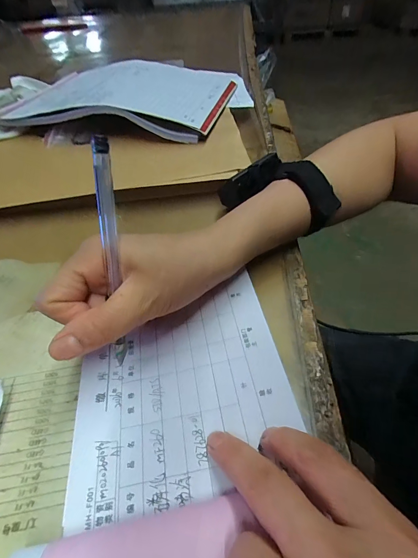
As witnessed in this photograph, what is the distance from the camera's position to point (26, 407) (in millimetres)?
196

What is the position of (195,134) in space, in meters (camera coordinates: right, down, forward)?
(-0.015, -0.171, 0.375)

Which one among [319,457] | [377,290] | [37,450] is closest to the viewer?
[319,457]

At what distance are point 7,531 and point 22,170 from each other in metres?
0.360

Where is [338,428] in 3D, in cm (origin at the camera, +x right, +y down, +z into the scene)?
(7.7, 8.9, 17.4)

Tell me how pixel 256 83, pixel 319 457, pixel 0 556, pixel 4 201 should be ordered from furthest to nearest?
pixel 256 83, pixel 4 201, pixel 0 556, pixel 319 457

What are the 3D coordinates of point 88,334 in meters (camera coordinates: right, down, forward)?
(-0.066, 0.031, 0.168)

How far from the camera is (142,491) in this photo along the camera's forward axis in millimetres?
152

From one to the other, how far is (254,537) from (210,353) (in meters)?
0.107

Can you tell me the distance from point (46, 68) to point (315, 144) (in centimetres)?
182.2

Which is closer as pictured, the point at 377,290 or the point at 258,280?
the point at 258,280

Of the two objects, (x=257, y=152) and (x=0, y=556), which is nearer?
(x=0, y=556)

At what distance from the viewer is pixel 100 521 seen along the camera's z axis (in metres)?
0.145

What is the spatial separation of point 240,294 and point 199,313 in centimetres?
3.5

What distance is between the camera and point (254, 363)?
19.5 cm

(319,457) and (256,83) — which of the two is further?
(256,83)

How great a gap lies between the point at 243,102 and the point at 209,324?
0.393 meters

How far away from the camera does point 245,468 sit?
0.127 meters

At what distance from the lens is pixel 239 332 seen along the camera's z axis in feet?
0.694

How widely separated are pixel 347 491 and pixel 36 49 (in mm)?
1442

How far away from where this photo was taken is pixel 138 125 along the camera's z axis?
38.4 cm

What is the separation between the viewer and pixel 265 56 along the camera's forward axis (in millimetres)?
839

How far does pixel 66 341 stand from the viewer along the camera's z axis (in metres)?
0.168
